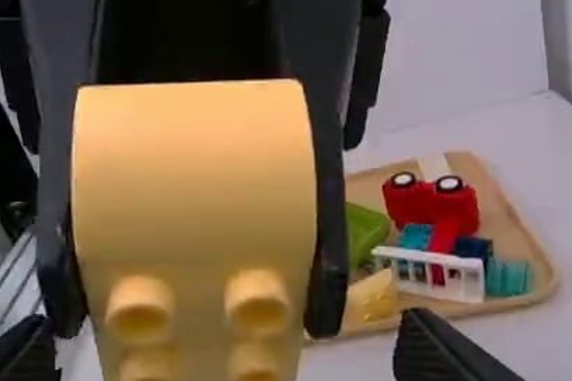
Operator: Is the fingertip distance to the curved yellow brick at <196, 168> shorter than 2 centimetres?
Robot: No
